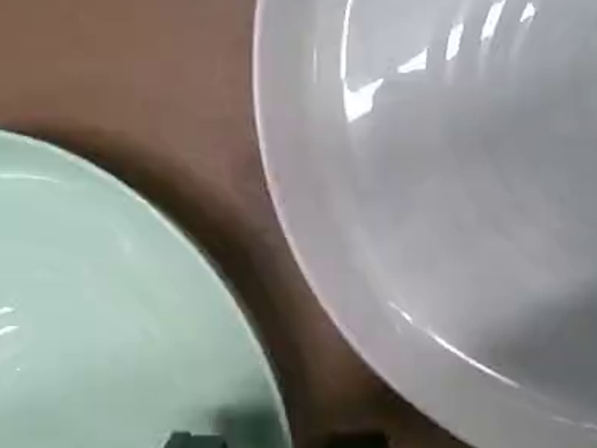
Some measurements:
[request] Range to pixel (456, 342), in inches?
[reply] Its depth is about 6.0 inches.
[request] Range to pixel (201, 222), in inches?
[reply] Its depth is about 6.7 inches.
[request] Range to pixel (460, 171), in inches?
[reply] Its depth is about 5.8 inches.
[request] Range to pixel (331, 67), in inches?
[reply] Its depth is about 5.9 inches.
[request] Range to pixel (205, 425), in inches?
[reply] Its depth is about 7.0 inches.
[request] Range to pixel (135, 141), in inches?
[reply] Its depth is about 6.8 inches.
